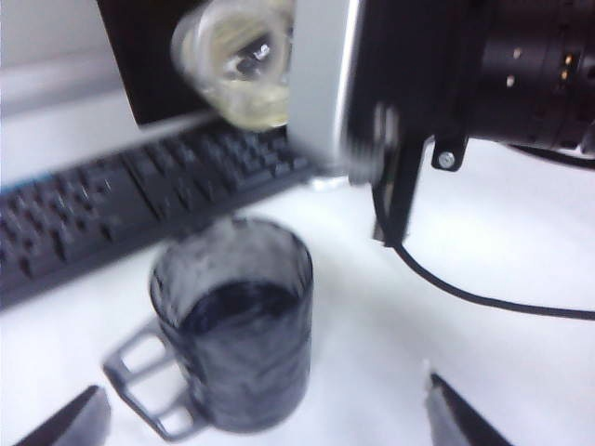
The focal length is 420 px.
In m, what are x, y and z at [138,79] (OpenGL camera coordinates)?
(-0.123, 0.107, -0.313)

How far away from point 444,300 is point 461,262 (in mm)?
42

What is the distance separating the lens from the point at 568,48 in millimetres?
144

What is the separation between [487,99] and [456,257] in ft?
0.64

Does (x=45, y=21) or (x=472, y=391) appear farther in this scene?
(x=45, y=21)

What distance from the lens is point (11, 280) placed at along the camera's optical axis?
0.967ft

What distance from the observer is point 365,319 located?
291mm

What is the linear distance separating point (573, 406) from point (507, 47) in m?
0.21

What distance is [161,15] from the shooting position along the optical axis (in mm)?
289

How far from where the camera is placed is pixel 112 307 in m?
0.30

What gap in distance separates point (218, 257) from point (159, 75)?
0.530 feet

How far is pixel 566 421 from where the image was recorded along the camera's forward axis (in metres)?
0.24

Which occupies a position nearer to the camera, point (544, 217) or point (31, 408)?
point (31, 408)

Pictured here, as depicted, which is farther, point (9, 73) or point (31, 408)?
point (9, 73)

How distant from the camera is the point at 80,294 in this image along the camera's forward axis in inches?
12.29

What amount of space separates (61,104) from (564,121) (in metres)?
0.39

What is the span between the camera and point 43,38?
35.0 centimetres

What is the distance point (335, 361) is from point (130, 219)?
194mm

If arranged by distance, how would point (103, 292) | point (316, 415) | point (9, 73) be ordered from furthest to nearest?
point (9, 73), point (103, 292), point (316, 415)

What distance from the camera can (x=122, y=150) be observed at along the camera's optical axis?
1.347 feet

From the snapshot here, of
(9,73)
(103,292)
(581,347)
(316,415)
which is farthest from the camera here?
(9,73)

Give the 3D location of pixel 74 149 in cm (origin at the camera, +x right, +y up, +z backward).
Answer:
(-21.7, 7.0, -39.9)

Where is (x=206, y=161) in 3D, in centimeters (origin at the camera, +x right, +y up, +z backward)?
(-9.1, 5.8, -39.2)
